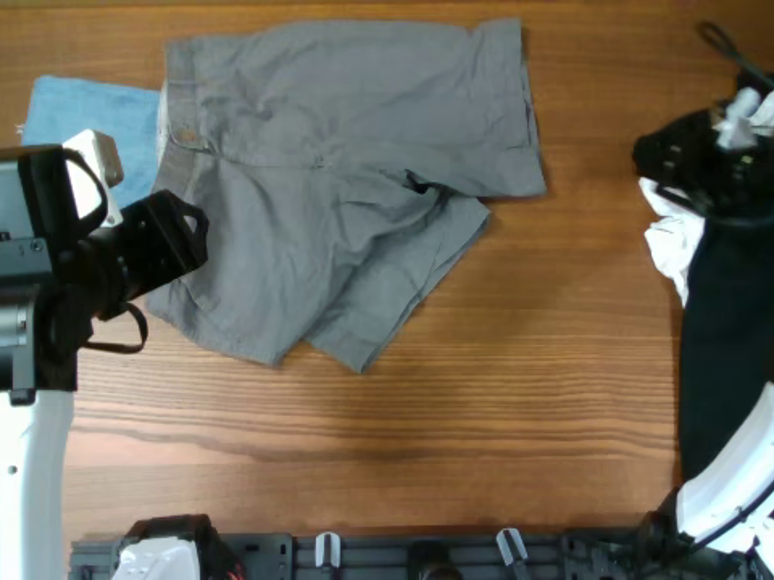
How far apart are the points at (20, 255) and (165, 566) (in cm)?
31.3
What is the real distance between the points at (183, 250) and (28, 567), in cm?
25.9
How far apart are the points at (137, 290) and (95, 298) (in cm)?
6.8
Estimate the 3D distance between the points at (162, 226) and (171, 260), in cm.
2.7
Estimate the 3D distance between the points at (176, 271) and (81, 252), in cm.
7.7
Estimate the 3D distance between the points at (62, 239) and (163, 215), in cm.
10.2
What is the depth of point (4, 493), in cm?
39.3
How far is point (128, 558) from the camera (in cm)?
64.6
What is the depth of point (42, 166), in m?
0.460
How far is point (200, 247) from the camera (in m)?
0.603
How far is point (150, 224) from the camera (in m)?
0.562
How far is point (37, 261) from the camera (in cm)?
45.3
